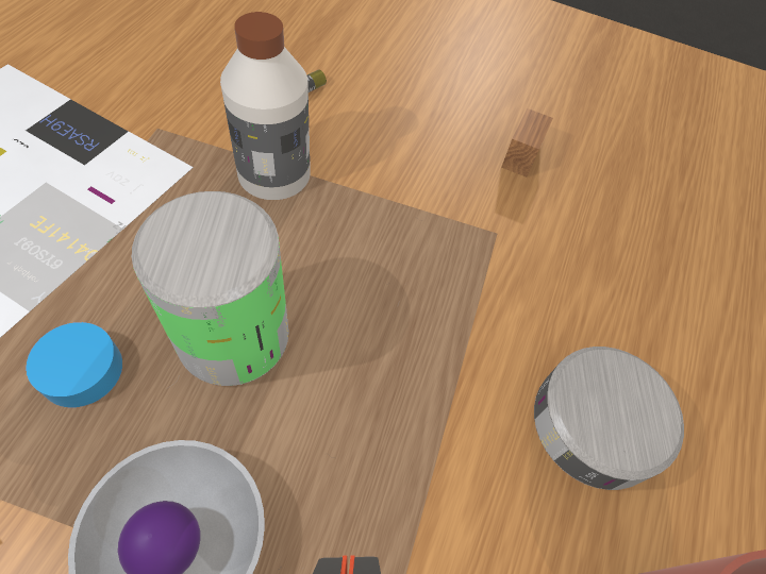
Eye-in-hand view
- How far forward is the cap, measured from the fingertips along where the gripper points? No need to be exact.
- 8 inches
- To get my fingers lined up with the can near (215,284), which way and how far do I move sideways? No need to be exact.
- left 3 inches
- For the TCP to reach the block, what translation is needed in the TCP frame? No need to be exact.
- right 5 inches; up 6 inches; forward 13 inches
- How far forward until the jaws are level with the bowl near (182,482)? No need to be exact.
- 7 inches
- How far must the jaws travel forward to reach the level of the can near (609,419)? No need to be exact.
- 8 inches
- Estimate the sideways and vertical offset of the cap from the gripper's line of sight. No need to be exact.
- left 7 inches; up 0 inches
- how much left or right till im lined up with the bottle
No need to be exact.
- left 3 inches
